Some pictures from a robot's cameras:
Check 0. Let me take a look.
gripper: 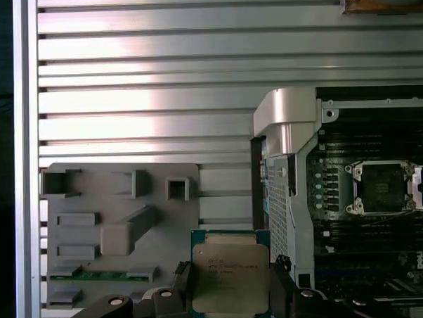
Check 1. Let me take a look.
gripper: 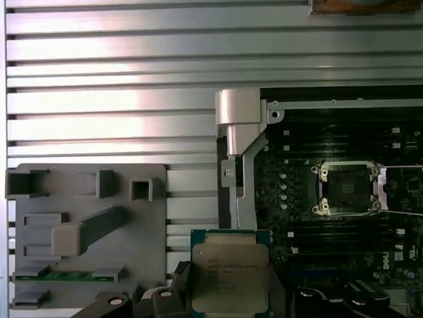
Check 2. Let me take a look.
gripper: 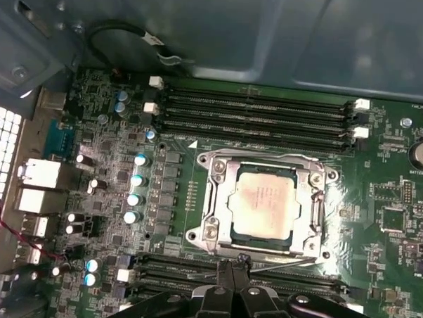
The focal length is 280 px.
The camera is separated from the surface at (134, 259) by 18.3 centimeters.
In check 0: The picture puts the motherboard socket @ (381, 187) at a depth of 37.8 centimeters.
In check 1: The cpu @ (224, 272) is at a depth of 15.2 centimeters.
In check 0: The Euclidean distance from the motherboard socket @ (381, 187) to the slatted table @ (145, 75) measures 37.2 centimeters.
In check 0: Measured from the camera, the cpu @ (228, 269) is 15.2 centimeters away.
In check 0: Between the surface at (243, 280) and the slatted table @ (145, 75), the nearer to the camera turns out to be the surface at (243, 280).
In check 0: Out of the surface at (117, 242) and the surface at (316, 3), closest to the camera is the surface at (117, 242).
